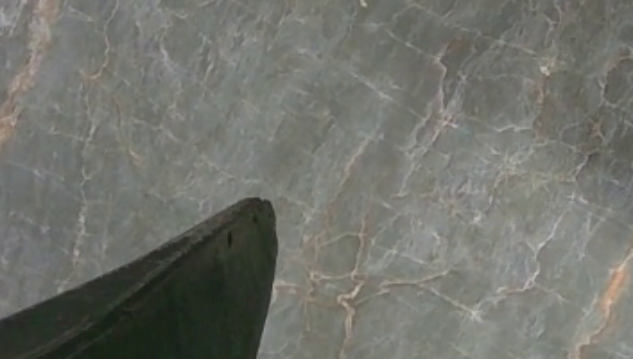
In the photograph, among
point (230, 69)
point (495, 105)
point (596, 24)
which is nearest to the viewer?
point (596, 24)

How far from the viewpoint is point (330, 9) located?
0.289 metres

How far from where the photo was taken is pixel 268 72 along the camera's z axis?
30.6 cm

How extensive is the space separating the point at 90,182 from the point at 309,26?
4.70 inches

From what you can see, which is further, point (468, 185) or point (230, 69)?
point (230, 69)

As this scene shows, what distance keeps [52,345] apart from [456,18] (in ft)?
0.691

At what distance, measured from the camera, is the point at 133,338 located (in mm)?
99

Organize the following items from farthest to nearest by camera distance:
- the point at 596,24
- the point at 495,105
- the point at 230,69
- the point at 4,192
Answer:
1. the point at 4,192
2. the point at 230,69
3. the point at 495,105
4. the point at 596,24

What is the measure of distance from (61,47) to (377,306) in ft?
0.535

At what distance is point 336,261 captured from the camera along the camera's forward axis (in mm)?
318

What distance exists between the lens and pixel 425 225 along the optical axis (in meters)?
0.299

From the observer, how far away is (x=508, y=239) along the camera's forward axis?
0.288 metres

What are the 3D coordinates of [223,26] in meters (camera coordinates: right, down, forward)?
(-0.034, -0.059, 0.307)

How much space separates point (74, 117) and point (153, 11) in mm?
59

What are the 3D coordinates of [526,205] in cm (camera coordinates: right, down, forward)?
(7.8, 1.0, 28.1)

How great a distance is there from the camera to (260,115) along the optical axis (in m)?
0.312

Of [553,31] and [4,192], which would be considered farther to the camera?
[4,192]

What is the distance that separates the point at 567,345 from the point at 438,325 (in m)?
0.051

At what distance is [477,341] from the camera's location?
1.001ft

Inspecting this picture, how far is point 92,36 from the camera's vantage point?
1.084ft

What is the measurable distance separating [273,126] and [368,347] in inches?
3.82

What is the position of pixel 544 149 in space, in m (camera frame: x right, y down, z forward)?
(0.082, -0.010, 0.273)

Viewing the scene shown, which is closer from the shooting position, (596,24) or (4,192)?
(596,24)
